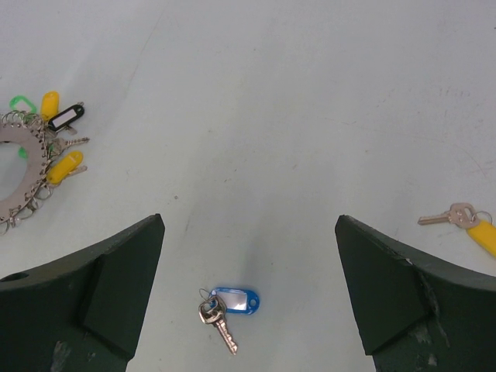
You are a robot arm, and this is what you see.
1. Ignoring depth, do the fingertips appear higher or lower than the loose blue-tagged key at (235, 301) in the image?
Higher.
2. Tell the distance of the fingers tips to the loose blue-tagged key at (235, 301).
16.5 cm.
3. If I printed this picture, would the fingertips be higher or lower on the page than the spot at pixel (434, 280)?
Higher.
